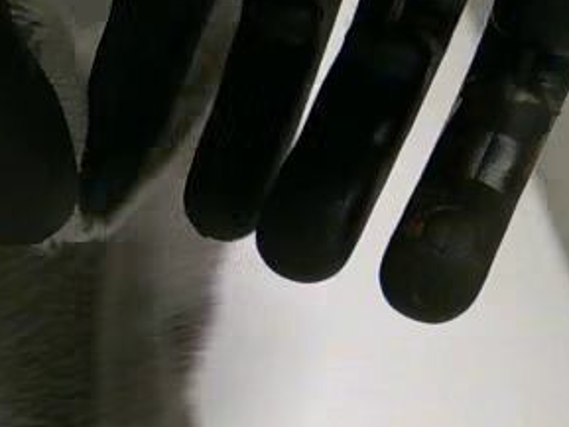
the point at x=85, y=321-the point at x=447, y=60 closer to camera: the point at x=85, y=321
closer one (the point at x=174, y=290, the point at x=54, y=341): the point at x=54, y=341
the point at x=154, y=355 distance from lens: 22.6 cm
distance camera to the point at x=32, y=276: 20.3 cm
